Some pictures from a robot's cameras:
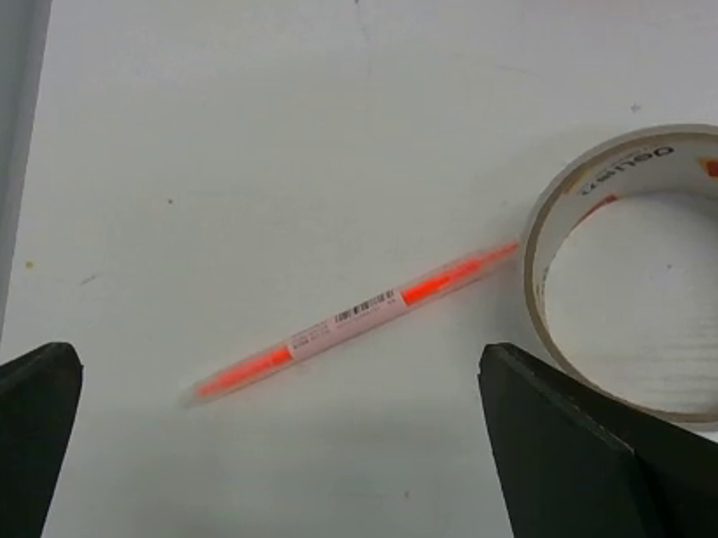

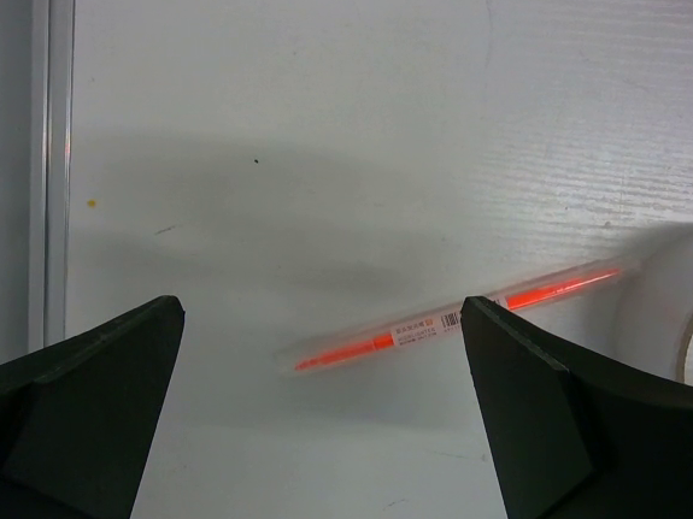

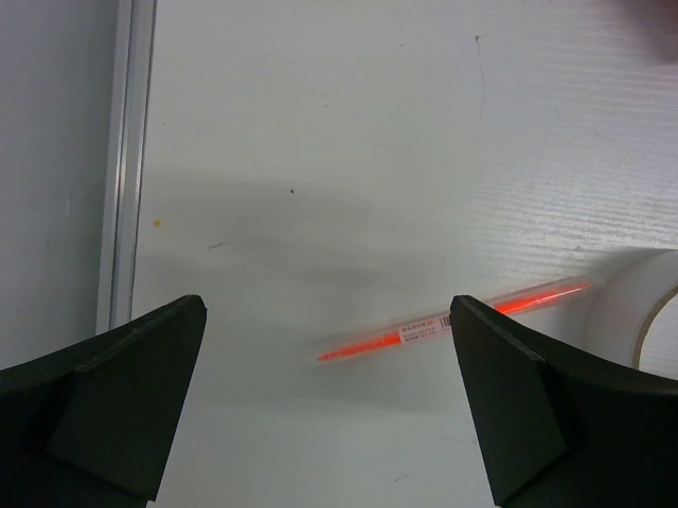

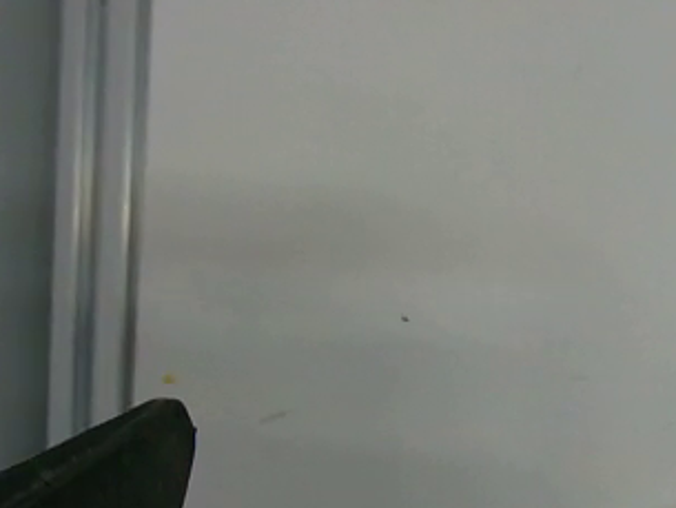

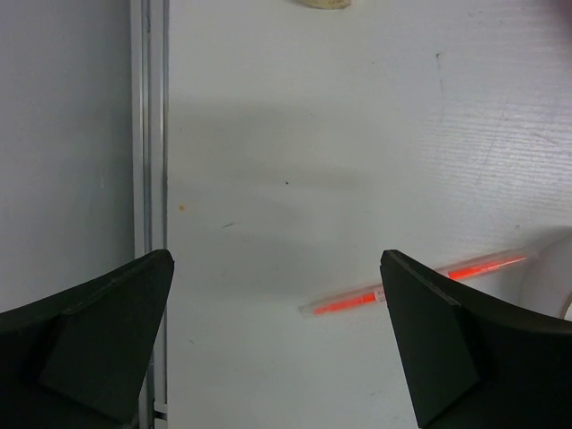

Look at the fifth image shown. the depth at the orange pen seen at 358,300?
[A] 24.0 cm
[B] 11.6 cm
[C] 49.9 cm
[A] 24.0 cm

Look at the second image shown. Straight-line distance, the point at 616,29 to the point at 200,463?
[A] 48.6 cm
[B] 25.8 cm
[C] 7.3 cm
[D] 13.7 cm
[B] 25.8 cm

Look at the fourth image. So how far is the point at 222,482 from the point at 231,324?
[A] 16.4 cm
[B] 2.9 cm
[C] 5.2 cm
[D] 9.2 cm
[C] 5.2 cm

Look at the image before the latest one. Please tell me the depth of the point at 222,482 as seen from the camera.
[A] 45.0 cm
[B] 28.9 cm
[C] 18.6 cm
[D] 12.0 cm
[B] 28.9 cm

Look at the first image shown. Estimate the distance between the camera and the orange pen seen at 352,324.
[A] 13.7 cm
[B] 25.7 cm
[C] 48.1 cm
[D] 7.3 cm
[B] 25.7 cm

